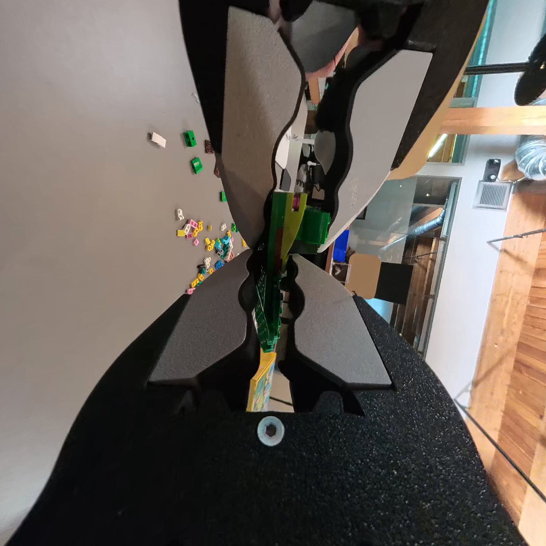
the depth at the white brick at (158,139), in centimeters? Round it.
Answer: Approximately 24 cm.
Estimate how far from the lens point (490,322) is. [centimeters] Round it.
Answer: Approximately 329 cm.
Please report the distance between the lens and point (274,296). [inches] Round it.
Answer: Approximately 5 in.
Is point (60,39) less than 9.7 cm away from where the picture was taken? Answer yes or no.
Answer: No.
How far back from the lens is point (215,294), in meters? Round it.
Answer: Approximately 0.09 m.
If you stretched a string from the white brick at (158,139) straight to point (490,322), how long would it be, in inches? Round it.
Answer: Approximately 178 in.
